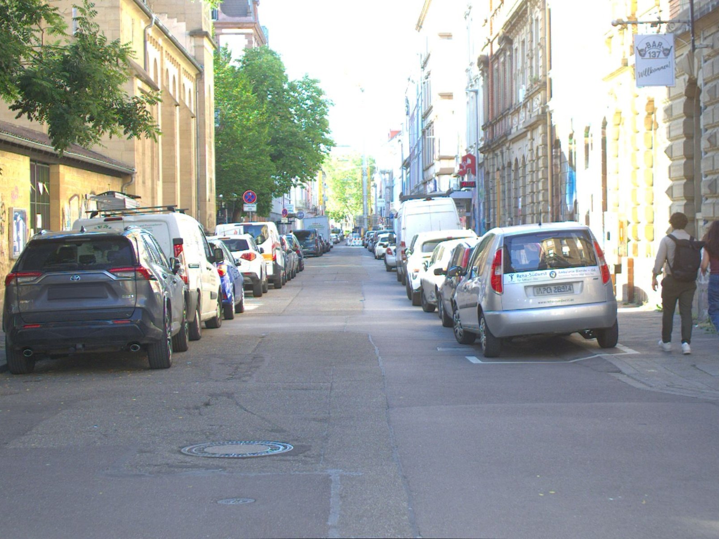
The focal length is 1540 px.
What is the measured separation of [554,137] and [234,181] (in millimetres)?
36201

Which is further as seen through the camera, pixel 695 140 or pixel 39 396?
pixel 695 140

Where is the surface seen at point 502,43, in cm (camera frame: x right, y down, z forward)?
(545, -858, 5875)

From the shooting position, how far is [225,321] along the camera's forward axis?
84.4ft

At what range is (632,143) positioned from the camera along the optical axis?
103 feet

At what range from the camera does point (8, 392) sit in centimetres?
1561

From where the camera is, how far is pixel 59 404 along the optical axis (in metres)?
14.3

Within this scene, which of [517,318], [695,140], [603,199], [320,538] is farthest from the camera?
[603,199]

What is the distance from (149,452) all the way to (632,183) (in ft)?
72.4

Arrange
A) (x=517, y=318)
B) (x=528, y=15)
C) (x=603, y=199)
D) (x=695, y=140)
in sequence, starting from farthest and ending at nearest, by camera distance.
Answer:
1. (x=528, y=15)
2. (x=603, y=199)
3. (x=695, y=140)
4. (x=517, y=318)

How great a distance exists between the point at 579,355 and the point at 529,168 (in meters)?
32.7

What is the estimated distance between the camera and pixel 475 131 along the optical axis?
73.9m

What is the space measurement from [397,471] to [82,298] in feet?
26.5

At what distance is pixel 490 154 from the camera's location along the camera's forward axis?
61829mm

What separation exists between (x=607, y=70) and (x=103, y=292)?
65.9 ft

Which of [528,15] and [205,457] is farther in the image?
[528,15]

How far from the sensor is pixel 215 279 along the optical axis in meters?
23.3

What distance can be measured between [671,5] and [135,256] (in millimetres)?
13441

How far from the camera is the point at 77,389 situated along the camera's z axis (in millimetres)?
15577

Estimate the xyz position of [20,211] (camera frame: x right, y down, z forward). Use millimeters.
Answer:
(-6781, -1146, 30842)

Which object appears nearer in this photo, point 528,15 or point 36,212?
point 36,212

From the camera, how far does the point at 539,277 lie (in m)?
18.7

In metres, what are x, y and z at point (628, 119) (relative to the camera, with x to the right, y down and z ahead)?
(5.46, -3.03, 31.20)
